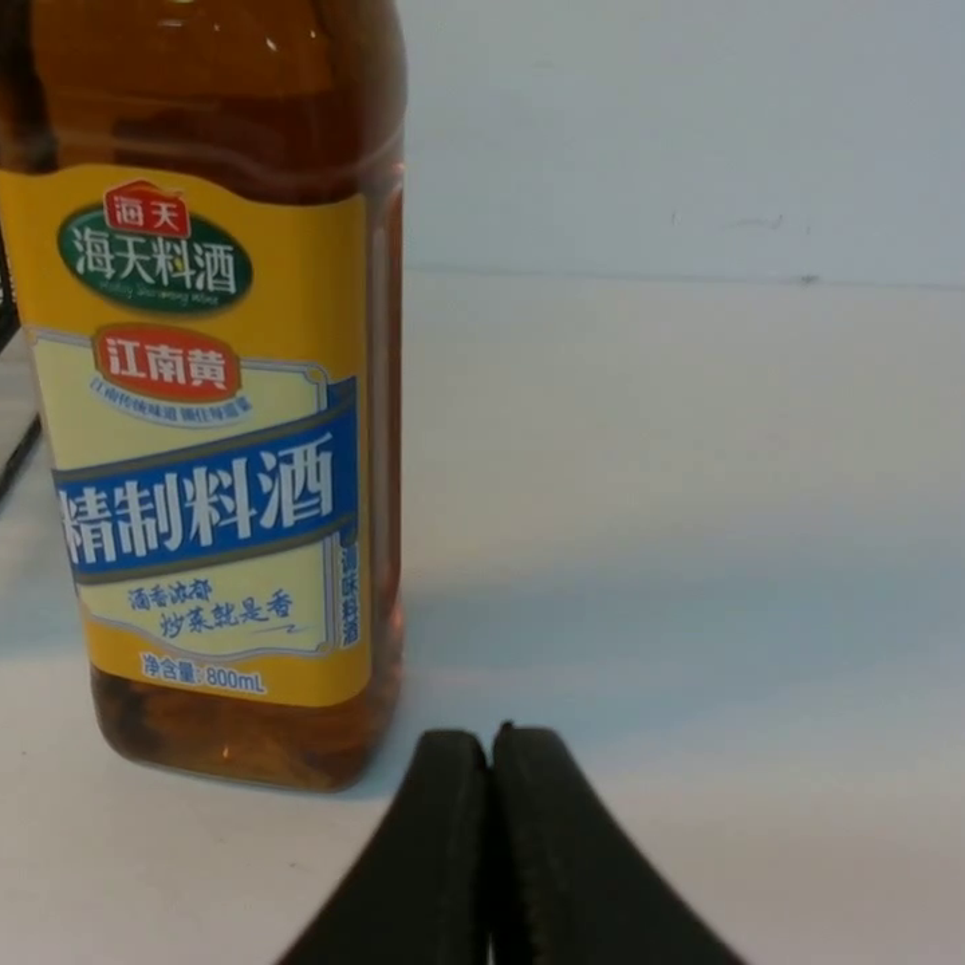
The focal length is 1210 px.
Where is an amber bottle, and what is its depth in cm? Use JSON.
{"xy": [189, 118], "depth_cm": 21.5}
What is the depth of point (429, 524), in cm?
42.5
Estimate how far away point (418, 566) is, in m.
0.406
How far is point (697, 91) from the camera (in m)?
0.542
